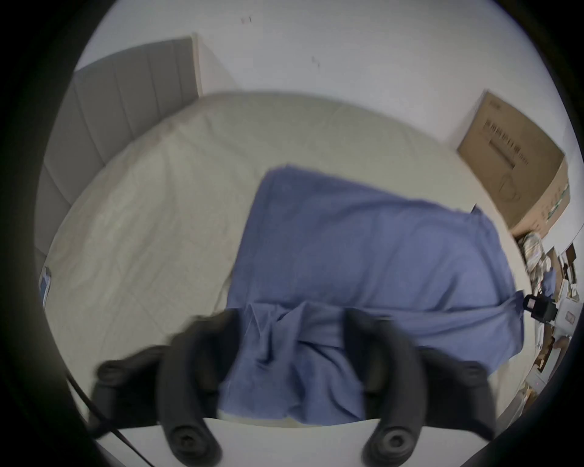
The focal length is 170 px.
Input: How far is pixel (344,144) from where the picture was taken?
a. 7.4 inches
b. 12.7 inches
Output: b. 12.7 inches
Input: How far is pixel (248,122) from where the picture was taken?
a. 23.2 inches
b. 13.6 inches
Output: b. 13.6 inches
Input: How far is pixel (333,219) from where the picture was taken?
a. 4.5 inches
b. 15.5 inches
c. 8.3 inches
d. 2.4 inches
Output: c. 8.3 inches
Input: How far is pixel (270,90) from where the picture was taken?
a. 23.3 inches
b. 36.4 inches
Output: a. 23.3 inches
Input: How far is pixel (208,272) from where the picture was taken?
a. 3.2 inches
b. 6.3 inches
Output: b. 6.3 inches
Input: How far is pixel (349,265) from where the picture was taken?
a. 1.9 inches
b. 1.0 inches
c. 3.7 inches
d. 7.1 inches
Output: d. 7.1 inches
